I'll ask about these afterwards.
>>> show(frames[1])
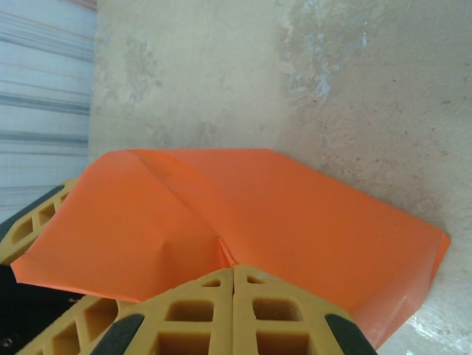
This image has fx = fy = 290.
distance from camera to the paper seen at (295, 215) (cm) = 15.8
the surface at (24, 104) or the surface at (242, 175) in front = surface at (242, 175)
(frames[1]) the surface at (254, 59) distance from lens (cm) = 28.7
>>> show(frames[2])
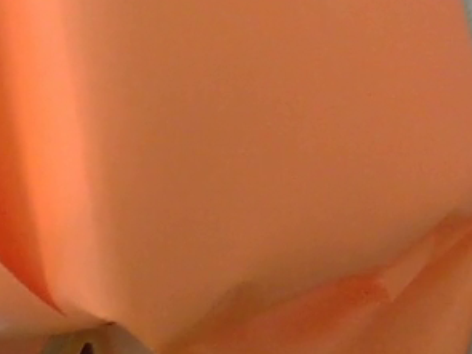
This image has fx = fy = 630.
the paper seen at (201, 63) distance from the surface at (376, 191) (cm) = 2.6
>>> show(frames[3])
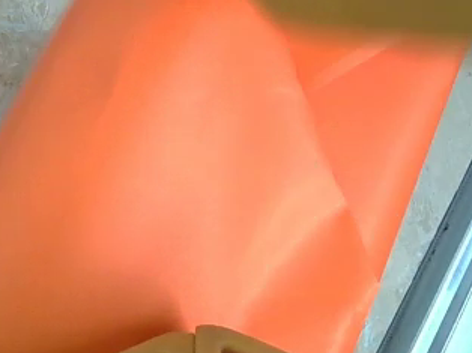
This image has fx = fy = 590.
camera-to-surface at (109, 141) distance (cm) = 8.6
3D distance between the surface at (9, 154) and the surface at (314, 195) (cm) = 5.0
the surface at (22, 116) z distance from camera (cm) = 8.7
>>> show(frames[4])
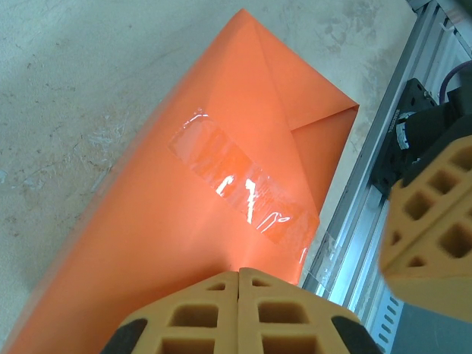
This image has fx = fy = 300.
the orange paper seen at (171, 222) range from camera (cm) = 8.5
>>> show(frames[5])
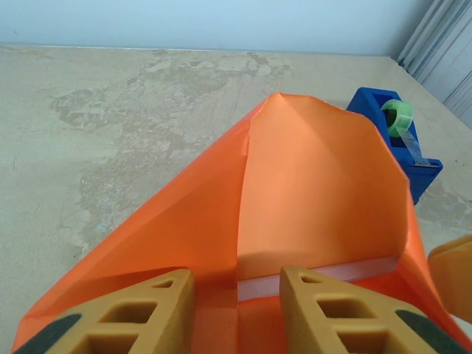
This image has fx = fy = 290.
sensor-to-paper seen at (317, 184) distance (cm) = 9.7
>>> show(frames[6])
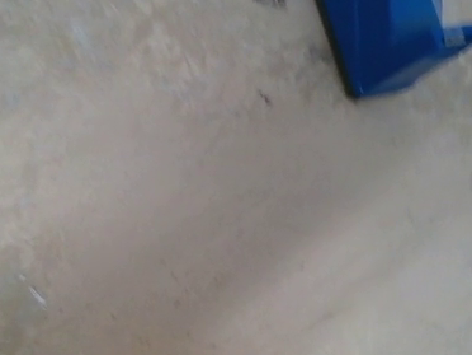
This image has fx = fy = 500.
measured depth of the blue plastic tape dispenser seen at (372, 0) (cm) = 33.1
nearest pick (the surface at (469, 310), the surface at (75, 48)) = surface at (75, 48)
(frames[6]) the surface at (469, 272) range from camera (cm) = 38.4
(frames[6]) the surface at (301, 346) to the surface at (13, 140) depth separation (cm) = 5.9
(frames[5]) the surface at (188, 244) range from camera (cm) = 8.7
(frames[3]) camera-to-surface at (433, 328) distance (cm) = 31.2
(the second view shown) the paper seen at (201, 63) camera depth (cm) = 6.8
